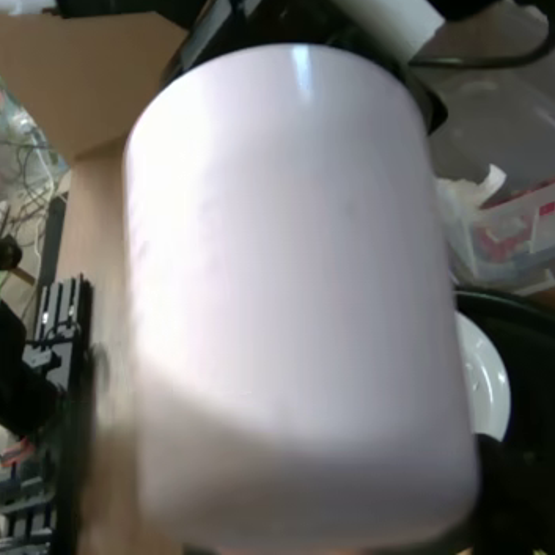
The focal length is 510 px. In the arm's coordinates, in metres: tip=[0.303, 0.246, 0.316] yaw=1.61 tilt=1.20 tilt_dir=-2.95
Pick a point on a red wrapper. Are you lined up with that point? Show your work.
Red wrapper: at (536, 202)
Going straight down, the gripper lands at: (216, 458)
Offset right in the image ≈ 0.167 m
Offset up in the image ≈ 0.260 m
Image right, in the arm's axes = (cos(yaw), sin(yaw)) = (cos(1.61), sin(1.61)) = (-0.039, 0.999)
Image up, in the arm's axes = (-sin(yaw), cos(yaw)) = (-0.999, -0.039)
Move = offset right * image right + offset up * image up = 0.167 * (-0.039, 0.999) + 0.260 * (-0.999, -0.039) = (-0.266, 0.157) m
Target = tip + move = (0.303, 0.246) + (-0.266, 0.157) = (0.037, 0.403) m
Distance to move = sqrt((-0.266)^2 + 0.157^2) = 0.309 m
Lined up (within 0.02 m)? 0.309 >= 0.02, so no
